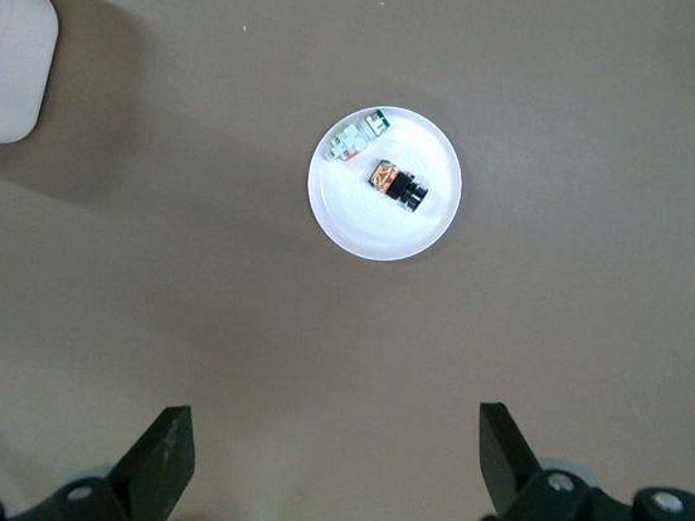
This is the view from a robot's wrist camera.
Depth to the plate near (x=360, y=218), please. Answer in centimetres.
61.0 cm

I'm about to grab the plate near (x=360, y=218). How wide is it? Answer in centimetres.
18.5 cm

